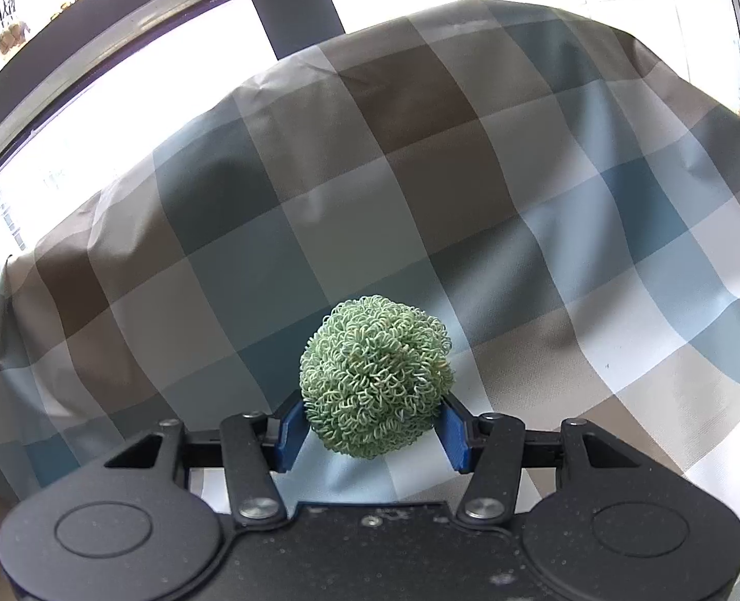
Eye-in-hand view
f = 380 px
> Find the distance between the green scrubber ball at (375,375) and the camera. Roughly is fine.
12 centimetres
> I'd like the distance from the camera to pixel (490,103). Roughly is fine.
21 centimetres
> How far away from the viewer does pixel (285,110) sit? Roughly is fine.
20 centimetres
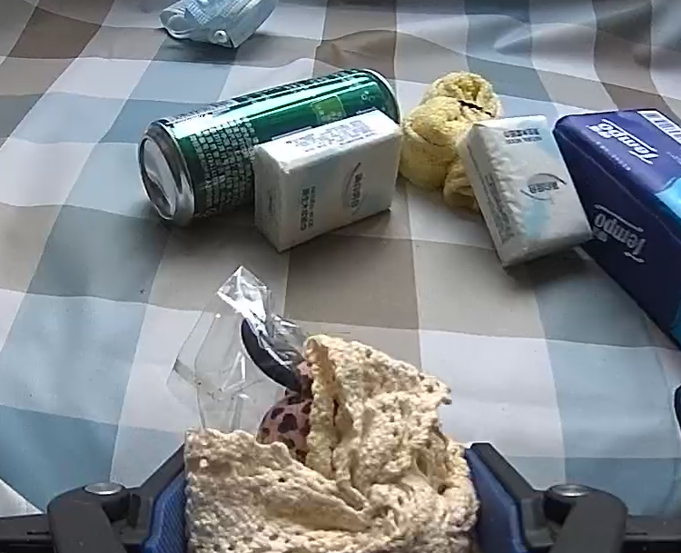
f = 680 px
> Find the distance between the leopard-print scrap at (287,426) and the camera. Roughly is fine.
13 centimetres
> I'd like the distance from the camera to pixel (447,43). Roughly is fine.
56 centimetres
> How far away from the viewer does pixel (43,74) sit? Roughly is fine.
47 centimetres
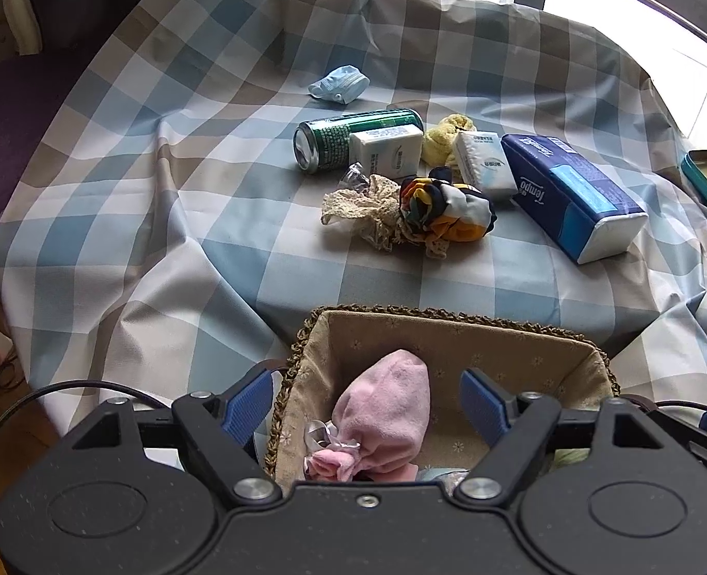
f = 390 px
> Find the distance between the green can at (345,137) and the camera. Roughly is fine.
38 centimetres
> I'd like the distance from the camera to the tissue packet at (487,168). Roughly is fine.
37 centimetres
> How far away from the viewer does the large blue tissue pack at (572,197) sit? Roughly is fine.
32 centimetres
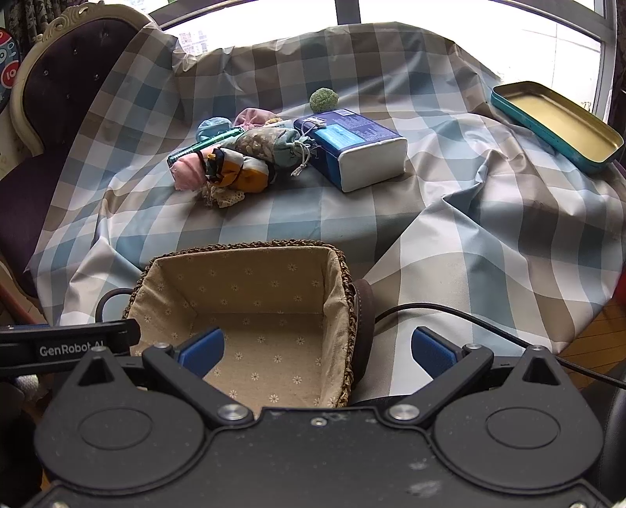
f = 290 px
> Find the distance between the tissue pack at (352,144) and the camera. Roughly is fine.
33 centimetres
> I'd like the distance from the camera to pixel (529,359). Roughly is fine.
7 centimetres
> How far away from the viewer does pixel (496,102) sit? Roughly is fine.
49 centimetres
